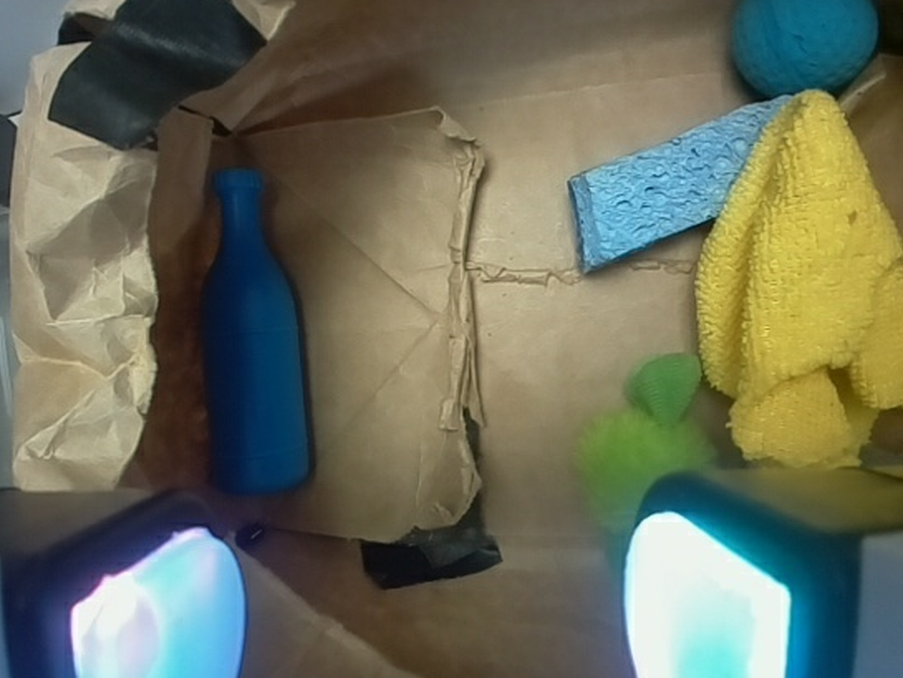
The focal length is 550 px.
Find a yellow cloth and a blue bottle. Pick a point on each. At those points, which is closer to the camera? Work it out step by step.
Yellow cloth: at (817, 309), depth ≈ 12.3 cm
Blue bottle: at (254, 358), depth ≈ 18.3 cm
Comparison: 12.3 < 18.3
Closer: yellow cloth
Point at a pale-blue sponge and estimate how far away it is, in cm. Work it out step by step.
Pixel: (676, 183)
Edge pixels: (669, 142), (702, 223)
Apparent size = √((702 - 669)² + (223 - 142)²) = 87 px
True size ≈ 2.5 cm
Distance = focal length · true size / apparent size = 550 · 2.5 / 87 = 15.8 cm
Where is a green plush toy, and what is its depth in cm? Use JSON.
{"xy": [651, 431], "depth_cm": 15.1}
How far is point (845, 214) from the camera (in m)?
0.121
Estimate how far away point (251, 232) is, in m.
0.190
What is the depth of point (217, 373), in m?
0.183
